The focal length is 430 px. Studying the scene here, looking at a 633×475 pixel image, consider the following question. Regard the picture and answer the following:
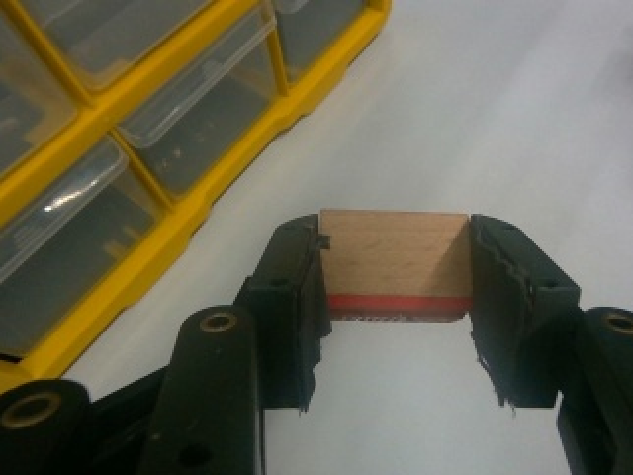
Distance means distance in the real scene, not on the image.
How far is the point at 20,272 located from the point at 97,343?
81mm

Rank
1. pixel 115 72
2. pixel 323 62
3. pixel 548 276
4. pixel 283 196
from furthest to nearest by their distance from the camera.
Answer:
pixel 323 62, pixel 283 196, pixel 115 72, pixel 548 276

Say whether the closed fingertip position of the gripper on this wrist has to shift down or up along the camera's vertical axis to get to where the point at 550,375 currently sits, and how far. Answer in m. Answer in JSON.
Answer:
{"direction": "down", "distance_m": 0.019}

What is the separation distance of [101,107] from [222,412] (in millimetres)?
189

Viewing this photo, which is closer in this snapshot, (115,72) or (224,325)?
(224,325)

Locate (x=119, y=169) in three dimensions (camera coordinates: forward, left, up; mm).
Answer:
(216, 95, 33)

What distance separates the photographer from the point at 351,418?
0.799 ft

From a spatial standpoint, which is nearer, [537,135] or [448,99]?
[537,135]

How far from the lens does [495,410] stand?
0.779 feet

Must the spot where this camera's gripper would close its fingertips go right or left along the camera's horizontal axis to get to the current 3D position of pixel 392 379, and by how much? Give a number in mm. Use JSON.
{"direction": "right", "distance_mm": 25}

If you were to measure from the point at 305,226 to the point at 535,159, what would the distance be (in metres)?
0.272

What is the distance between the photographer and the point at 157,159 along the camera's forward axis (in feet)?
0.824

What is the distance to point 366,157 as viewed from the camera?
32.3cm

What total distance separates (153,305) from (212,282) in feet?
0.130

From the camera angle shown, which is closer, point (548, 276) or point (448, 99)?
point (548, 276)

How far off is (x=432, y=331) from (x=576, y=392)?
19.8cm

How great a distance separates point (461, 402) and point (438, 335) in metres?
0.041

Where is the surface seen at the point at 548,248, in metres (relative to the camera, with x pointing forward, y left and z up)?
(0.278, -0.158, -0.007)

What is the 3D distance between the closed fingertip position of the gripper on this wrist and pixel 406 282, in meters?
0.011

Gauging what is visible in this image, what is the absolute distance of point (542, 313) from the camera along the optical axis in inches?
2.81

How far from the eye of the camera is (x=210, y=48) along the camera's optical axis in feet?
0.767

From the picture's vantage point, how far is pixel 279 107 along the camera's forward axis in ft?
1.048

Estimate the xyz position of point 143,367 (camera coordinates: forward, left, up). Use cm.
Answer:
(26.8, 10.4, -7.9)

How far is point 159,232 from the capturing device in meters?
0.279

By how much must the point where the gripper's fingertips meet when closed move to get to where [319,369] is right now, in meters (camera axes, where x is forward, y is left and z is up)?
(0.146, 0.018, -0.072)

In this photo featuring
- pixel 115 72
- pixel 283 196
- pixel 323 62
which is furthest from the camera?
pixel 323 62

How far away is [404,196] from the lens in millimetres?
305
